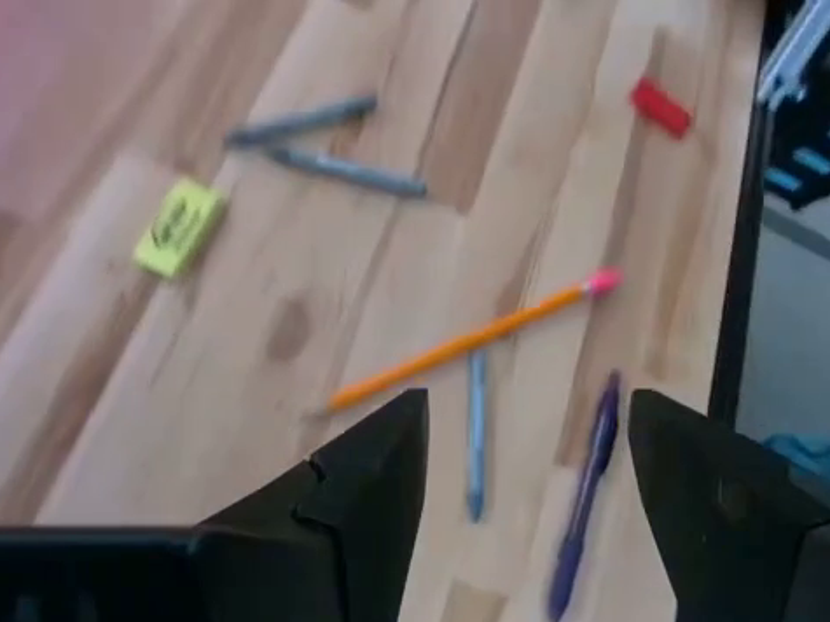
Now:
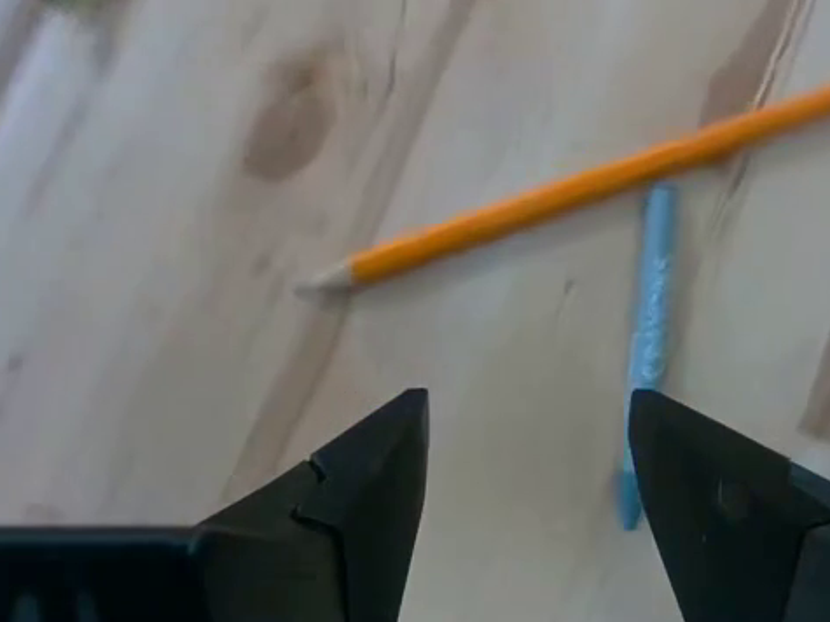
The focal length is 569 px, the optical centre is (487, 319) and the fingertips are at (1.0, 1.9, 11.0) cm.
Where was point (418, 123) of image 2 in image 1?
[356, 327]
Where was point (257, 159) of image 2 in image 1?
[275, 351]
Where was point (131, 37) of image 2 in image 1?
[205, 291]
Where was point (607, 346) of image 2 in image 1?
[457, 431]
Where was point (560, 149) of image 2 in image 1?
[425, 336]
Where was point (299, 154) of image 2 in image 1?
[297, 347]
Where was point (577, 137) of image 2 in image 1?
[436, 329]
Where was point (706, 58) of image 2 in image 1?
[492, 286]
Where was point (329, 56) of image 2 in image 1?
[309, 296]
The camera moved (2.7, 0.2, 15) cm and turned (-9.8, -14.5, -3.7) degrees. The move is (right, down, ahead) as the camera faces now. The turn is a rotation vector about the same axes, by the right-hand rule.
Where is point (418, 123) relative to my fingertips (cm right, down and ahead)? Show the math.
Same point in image 1: (356, 327)
Lens distortion: small
Corrected for the turn = (356, 327) rotated by (9.8, 14.5, 3.7) degrees = (505, 226)
Parallax in y = 226 - 123 = 103 px
Pixels from centre = 226 - 319 = -93 px
Depth = (focal length × move down - pixels from centre × move ahead) / parallax = (569 × 0.2 - (-93) × 15) / 103 = (113.8 - (-1395)) / 103 = 1508.8 / 103 = 14.6 cm
Right of the camera = (x - centre x) × depth / focal length = (418 - 487) × 14.6 / 569 = -1.8 cm
Down from the camera = (y - centre y) × depth / focal length = (123 - 319) × 14.6 / 569 = -5.0 cm
From the fingertips = (right, down, depth) - fingertips = (-1.8, -5.0, 14.6) - (1.0, 1.9, 11.0) = (-2.8, -6.9, 3.6) cm
Between the fingers? no
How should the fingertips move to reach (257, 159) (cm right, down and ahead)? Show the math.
Same point in image 1: (275, 351)
Lens distortion: small
Corrected for the turn = (275, 351) rotated by (9.8, 14.5, 3.7) degrees = (429, 245)
Parallax in x = 429 - 257 = 172 px
Pixels from centre = 429 - 487 = -58 px
Depth = (focal length × move right - pixels from centre × move ahead) / parallax = (569 × 2.7 - (-58) × 15) / 172 = (1536.3 - (-870)) / 172 = 2406.3 / 172 = 14.0 cm
Right of the camera = (x - centre x) × depth / focal length = (257 - 487) × 14.0 / 569 = -5.7 cm
Down from the camera = (y - centre y) × depth / focal length = (159 - 319) × 14.0 / 569 = -3.9 cm
From the fingertips = (right, down, depth) - fingertips = (-5.7, -3.9, 14.0) - (1.0, 1.9, 11.0) = (-6.7, -5.8, 3.0) cm
Between the fingers? no
